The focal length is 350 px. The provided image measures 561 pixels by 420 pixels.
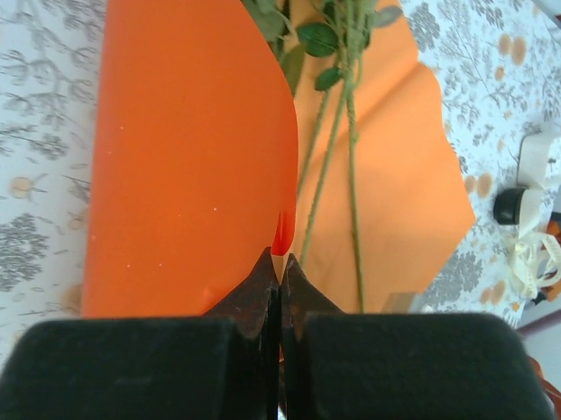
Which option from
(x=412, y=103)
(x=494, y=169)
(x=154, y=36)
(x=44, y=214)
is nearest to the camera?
(x=154, y=36)

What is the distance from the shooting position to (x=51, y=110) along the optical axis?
0.799 feet

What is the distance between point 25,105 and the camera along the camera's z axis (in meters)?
0.235

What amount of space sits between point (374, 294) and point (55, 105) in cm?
39.5

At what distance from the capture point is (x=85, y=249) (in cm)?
27.1

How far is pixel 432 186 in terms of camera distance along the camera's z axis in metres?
0.476

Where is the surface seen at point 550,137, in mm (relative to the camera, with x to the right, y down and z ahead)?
(425, -114, 554)

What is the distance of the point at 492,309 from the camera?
632 mm

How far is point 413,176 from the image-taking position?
1.482ft

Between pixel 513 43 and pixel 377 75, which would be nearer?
pixel 377 75

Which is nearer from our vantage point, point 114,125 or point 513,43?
point 114,125

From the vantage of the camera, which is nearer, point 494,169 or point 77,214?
point 77,214

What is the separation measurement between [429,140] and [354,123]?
0.475 ft

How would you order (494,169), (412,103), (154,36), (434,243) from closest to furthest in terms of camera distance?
(154,36) → (412,103) → (434,243) → (494,169)

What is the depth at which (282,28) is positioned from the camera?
0.269m

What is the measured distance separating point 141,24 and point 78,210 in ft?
0.461

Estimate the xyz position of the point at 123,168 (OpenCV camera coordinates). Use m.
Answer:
(-0.107, -0.029, 0.239)

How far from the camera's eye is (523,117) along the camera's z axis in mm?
565

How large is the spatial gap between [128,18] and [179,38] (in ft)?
0.146

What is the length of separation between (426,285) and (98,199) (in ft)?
1.466

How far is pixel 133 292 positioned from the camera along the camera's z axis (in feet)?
0.774

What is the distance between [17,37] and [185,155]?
0.448 ft

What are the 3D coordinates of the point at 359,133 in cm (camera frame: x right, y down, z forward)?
(8.7, -8.4, 39.2)
